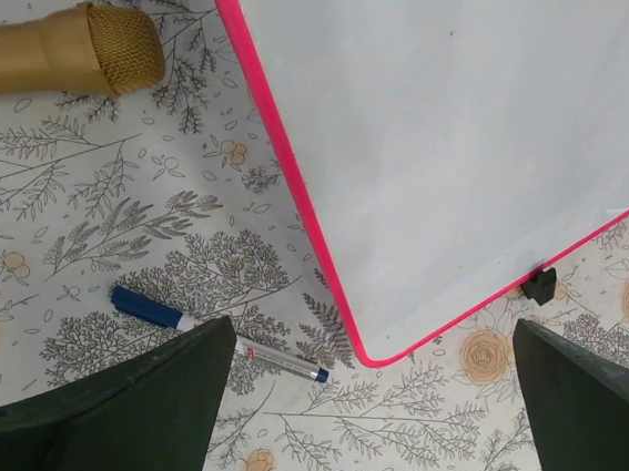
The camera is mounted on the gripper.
Question: Hit the marker at (129, 301) sideways toward the farthest side edge of the frame. Which way is that, left or right?
Answer: right

Question: If the gripper visits the marker at (129, 301) and then comes home, is the homeward part of the trip rightward as seen from the wrist camera?
Answer: yes

